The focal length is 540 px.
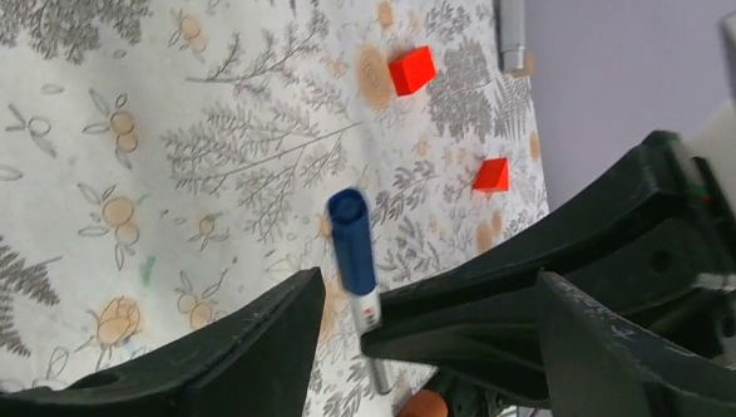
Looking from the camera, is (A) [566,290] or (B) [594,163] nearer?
(A) [566,290]

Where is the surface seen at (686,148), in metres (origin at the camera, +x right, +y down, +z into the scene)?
(0.107, -0.020, 0.169)

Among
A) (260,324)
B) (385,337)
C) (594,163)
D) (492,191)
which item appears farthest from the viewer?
(594,163)

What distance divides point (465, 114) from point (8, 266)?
0.401 metres

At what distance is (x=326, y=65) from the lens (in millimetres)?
348

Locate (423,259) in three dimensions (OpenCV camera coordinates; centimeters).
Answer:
(4.5, 4.1, 43.2)

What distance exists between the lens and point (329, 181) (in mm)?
342

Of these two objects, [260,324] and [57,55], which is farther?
[57,55]

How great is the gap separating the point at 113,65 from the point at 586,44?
59.6 cm

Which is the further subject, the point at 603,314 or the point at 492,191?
the point at 492,191

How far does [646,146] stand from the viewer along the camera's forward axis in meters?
0.165

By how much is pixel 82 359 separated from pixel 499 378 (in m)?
0.159

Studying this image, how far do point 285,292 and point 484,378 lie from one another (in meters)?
0.115

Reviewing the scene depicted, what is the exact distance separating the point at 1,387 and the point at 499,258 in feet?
0.570

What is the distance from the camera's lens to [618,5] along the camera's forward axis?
63.2cm

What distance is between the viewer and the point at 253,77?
0.297 meters

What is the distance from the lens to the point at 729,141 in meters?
0.155

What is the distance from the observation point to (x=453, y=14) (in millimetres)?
506

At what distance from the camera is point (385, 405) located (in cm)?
37.4

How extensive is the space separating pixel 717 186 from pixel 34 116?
236 mm

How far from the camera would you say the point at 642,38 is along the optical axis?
62.8cm

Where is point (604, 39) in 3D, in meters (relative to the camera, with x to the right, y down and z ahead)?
(0.300, -0.214, 0.651)

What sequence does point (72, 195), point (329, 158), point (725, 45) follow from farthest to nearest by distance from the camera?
point (329, 158), point (72, 195), point (725, 45)
